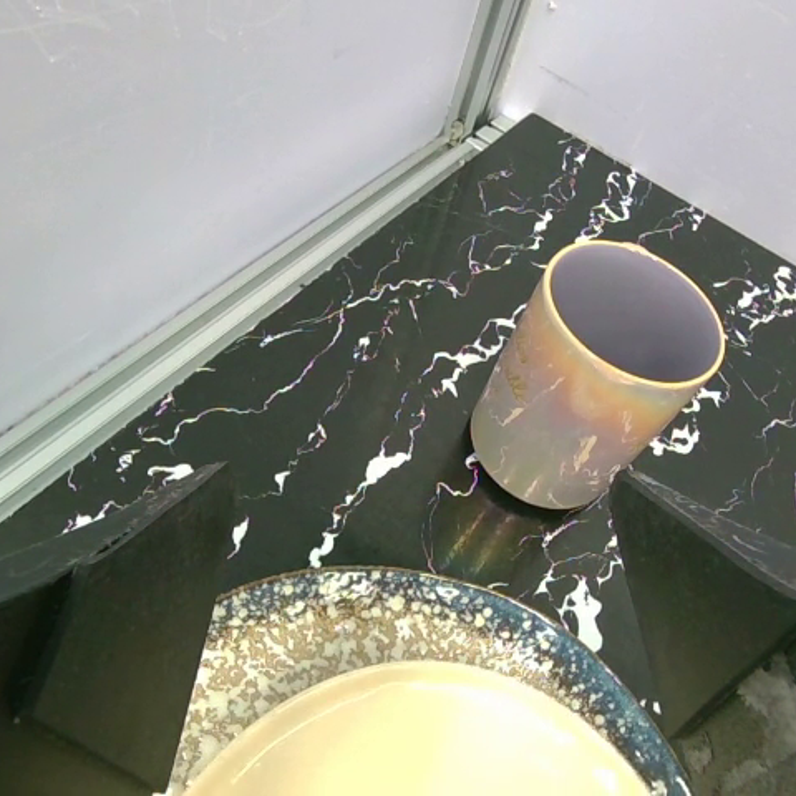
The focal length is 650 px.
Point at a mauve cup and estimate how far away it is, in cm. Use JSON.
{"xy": [616, 344], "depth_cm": 33.5}
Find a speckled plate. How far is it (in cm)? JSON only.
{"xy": [287, 630], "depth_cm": 26.4}
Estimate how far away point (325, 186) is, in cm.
49.1
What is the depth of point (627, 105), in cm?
55.5
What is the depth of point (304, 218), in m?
0.491
